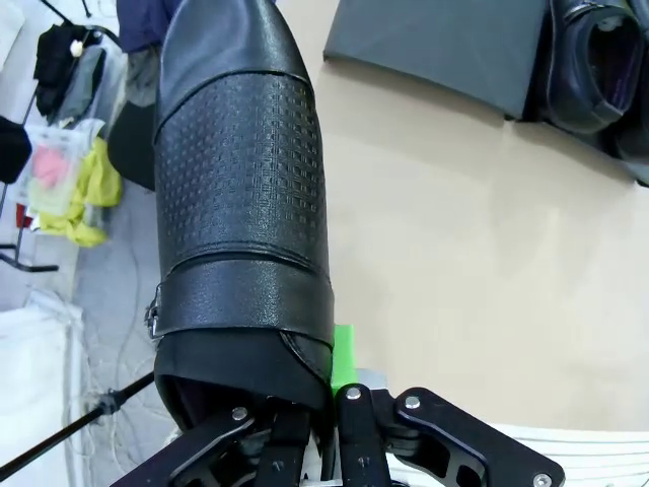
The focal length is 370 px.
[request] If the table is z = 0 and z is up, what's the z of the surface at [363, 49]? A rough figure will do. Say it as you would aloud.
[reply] seven centimetres
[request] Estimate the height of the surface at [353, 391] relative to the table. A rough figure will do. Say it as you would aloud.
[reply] twenty-nine centimetres
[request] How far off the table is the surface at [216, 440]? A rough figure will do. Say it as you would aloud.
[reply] thirty-one centimetres
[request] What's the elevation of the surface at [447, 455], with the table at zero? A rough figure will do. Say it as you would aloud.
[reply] thirty-one centimetres
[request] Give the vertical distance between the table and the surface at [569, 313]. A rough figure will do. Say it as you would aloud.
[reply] zero centimetres
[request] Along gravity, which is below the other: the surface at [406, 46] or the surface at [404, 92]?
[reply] the surface at [404, 92]
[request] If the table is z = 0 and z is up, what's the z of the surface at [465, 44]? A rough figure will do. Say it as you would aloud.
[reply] eight centimetres
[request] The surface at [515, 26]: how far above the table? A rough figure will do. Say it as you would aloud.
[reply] nine centimetres
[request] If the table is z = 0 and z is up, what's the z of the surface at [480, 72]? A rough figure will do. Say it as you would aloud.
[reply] seven centimetres
